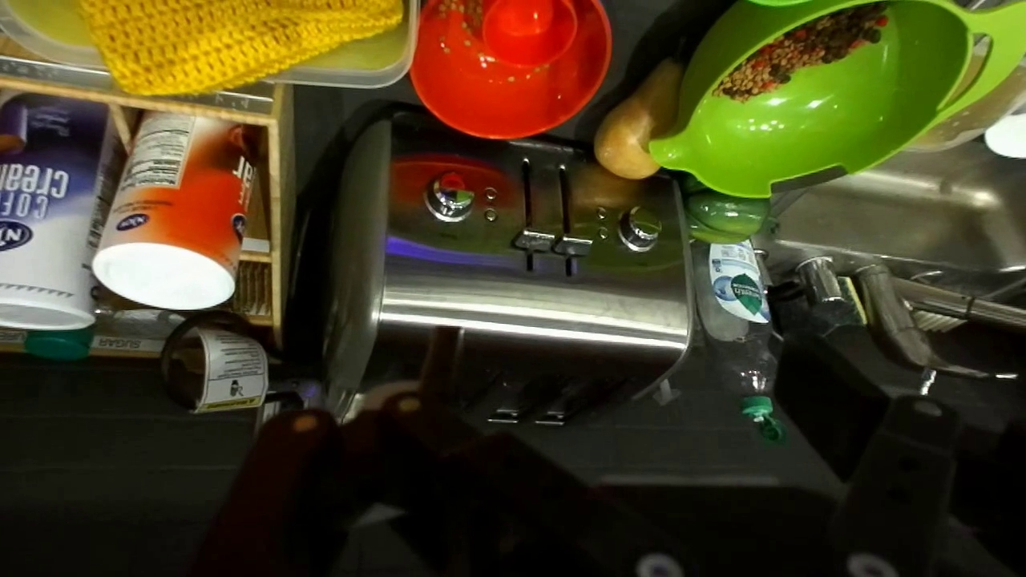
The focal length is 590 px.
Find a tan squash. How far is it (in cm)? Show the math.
Position in the image: (643, 117)
Edge pixels: (619, 175), (654, 69)
Size in pixels = sqrt((654 - 619)**2 + (175 - 69)**2) = 112 px
Physical size ~ 8.6 cm
Distance = focal length * physical size / size in pixels = 590 * 8.6 / 112 = 45.3 cm
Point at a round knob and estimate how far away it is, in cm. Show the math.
Position in the image: (446, 197)
Edge pixels: (435, 179), (463, 217)
Size in pixels = sqrt((463 - 435)**2 + (217 - 179)**2) = 47 px
Physical size ~ 3.5 cm
Distance = focal length * physical size / size in pixels = 590 * 3.5 / 47 = 43.9 cm
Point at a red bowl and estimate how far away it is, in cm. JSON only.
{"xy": [500, 101], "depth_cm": 46.0}
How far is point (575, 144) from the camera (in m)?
0.53
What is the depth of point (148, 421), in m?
0.55
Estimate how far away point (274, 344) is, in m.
0.55
